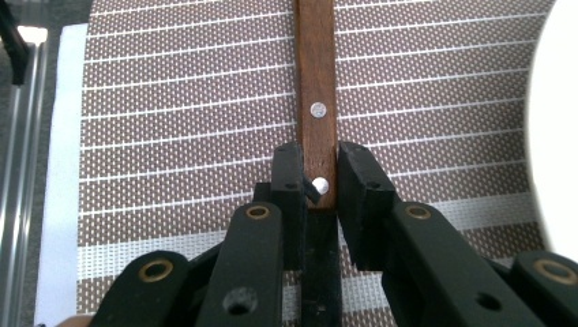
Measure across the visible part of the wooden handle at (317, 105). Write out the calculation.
Actual span: about 1.3 cm
Endpoints: (297, 105), (335, 105)
Apparent span = 335 - 297 = 38 px
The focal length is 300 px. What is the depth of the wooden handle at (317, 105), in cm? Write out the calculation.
Depth = focal length * actual span / apparent span = 300 * 1.3 / 38 = 10.3 cm
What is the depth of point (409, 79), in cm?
12.3
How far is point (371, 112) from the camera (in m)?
0.120
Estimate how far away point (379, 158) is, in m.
0.115
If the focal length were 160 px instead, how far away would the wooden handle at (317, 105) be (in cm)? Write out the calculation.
Depth = focal length * actual span / apparent span = 160 * 1.3 / 38 = 5.5 cm
